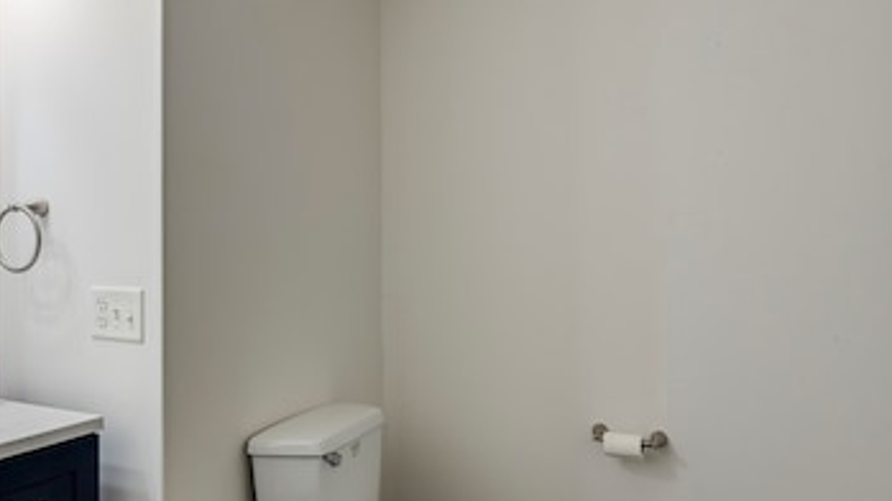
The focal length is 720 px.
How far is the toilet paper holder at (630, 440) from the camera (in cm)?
194.8
